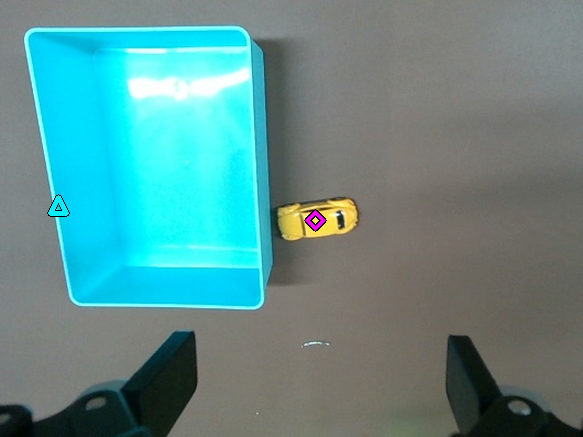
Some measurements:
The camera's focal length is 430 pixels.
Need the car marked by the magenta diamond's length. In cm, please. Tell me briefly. 11.1 centimetres or so.
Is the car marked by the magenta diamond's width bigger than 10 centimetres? no
